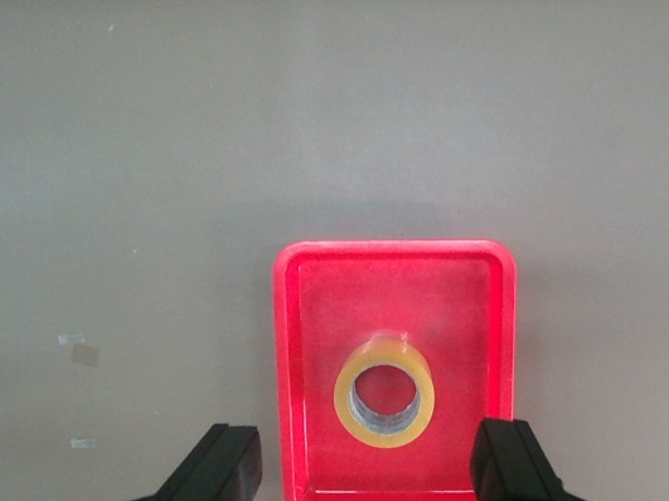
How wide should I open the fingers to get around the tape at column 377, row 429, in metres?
0.107 m
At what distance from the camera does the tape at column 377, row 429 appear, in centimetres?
54.0 cm
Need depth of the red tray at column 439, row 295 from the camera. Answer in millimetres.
558 mm
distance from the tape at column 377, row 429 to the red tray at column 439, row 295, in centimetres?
16.5 cm
